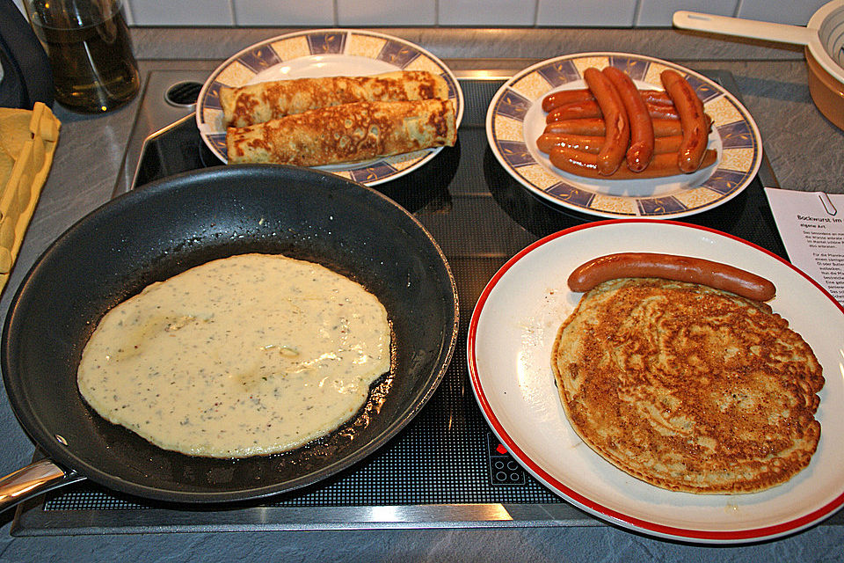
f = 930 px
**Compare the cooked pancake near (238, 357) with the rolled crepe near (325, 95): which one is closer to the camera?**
cooked pancake

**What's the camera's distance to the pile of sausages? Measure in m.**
0.776

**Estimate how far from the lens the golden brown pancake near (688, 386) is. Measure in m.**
0.625

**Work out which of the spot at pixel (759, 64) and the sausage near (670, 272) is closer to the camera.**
sausage near (670, 272)

